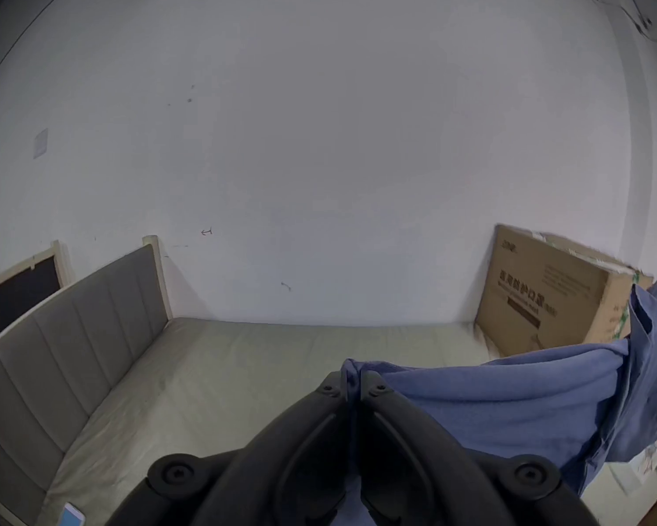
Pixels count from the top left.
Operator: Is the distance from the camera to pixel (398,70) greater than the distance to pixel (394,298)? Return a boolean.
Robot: False
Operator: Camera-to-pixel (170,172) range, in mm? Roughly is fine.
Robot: 869 millimetres.
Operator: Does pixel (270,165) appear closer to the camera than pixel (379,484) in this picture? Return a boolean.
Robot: False
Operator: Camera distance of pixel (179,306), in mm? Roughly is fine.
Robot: 1053 millimetres.
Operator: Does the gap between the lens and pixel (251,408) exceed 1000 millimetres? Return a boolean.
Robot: False
